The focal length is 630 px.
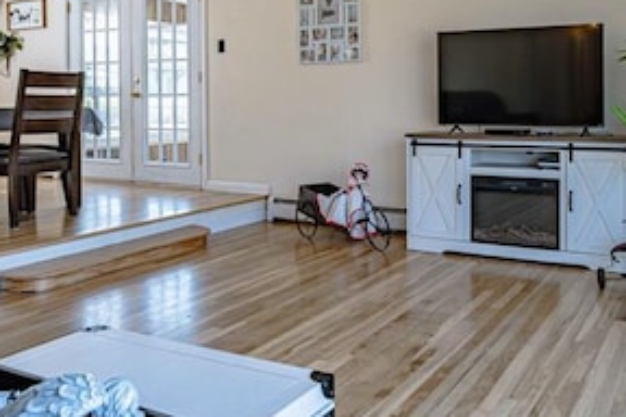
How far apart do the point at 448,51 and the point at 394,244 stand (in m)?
1.36

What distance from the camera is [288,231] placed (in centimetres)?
492

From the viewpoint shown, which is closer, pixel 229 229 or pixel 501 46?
pixel 501 46

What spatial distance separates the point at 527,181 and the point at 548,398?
1797 millimetres

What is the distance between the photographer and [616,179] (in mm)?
3252

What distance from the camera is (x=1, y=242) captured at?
12.8 ft

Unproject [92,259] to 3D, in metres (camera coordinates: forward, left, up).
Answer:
(3.91, 1.20, -0.26)

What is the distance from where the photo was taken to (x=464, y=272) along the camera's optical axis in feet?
11.7

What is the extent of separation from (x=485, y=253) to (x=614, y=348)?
4.85ft

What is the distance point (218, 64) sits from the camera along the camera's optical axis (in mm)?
5539

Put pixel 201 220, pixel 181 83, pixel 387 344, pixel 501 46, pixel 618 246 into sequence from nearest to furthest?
pixel 387 344 → pixel 618 246 → pixel 501 46 → pixel 201 220 → pixel 181 83

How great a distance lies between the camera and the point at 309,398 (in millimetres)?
1140

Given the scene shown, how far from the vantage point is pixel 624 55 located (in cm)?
322

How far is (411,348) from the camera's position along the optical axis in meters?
2.55

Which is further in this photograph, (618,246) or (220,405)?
(618,246)

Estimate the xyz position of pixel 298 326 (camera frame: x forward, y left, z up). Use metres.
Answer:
(2.85, 0.04, -0.49)

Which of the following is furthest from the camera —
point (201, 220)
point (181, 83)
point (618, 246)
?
point (181, 83)

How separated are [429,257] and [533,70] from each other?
1.34 m

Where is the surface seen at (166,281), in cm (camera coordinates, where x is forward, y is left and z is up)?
(372, 76, -37)

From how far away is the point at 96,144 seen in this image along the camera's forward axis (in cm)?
664

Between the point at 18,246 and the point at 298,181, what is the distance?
2052mm

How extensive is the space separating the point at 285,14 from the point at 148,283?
2458mm

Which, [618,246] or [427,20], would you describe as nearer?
[618,246]
